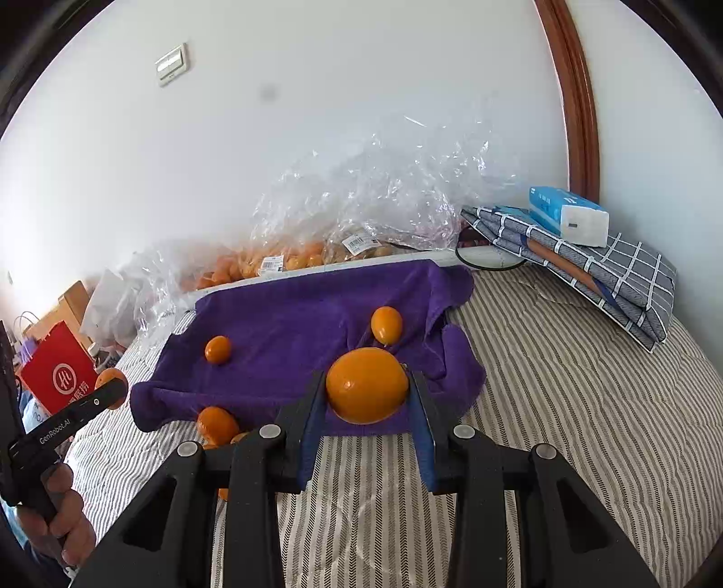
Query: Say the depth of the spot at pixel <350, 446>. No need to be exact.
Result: 20 centimeters
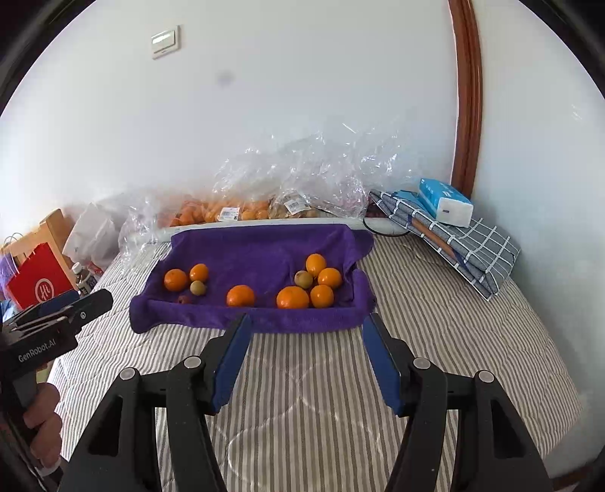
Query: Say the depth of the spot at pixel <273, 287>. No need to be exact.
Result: 35 centimeters
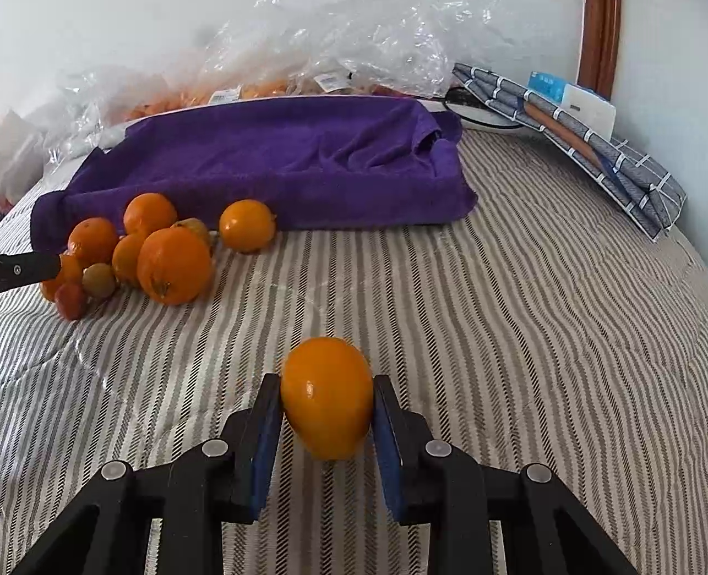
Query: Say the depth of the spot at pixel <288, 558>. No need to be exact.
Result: 9 centimeters
